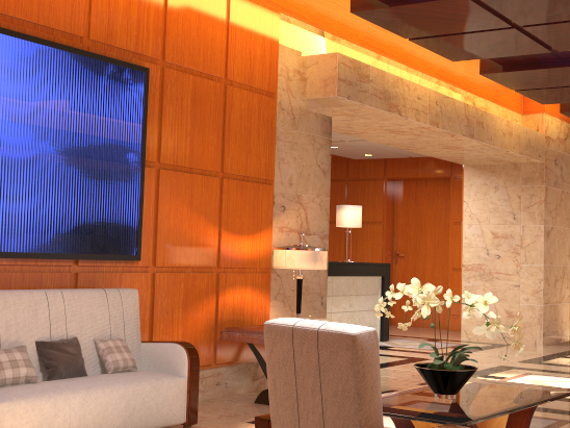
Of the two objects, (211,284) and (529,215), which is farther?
(529,215)

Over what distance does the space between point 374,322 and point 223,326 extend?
5980 millimetres

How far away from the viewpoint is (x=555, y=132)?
47.0ft

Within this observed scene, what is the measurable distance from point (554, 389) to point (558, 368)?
586 centimetres

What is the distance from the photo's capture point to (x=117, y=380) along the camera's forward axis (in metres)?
5.85

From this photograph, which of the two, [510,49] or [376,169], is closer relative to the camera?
[510,49]

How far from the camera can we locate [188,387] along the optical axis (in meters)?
6.29

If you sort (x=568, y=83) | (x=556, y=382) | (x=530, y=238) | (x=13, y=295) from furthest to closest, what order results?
(x=530, y=238) → (x=568, y=83) → (x=556, y=382) → (x=13, y=295)

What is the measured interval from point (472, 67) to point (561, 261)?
3882 mm

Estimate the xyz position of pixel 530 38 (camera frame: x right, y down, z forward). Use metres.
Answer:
(2.28, -1.63, 8.48)

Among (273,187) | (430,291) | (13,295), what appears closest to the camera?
(430,291)

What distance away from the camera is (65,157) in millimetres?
6266

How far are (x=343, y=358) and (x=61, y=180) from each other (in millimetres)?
3566

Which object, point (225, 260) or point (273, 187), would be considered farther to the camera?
point (273, 187)

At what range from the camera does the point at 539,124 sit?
13925mm

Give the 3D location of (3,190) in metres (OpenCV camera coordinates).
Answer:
(-1.78, -0.15, 5.85)

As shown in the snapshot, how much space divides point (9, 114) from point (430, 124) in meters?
5.74

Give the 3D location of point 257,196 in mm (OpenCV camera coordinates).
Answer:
(-245, -159, 8214)

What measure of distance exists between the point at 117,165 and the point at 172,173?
2.18 ft

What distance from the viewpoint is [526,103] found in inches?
552

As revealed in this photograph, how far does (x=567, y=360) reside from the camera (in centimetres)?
1169

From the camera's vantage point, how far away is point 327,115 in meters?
9.30

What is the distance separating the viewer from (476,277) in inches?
565
